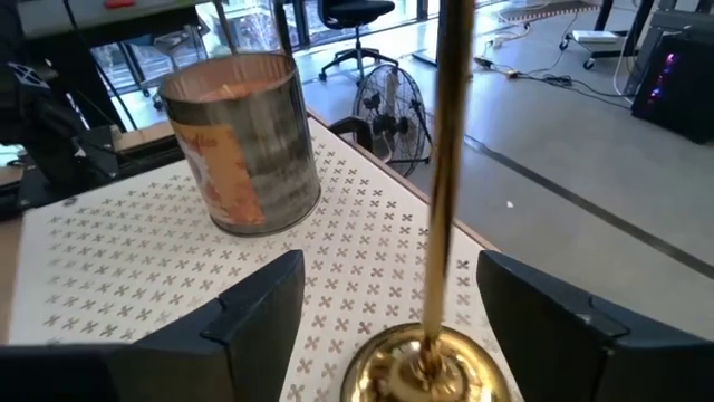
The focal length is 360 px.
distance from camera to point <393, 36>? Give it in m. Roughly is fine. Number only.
3.9
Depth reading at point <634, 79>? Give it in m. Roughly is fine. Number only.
2.6
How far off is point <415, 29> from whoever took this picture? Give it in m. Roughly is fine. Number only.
4.0
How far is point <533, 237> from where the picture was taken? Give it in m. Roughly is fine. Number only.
1.6
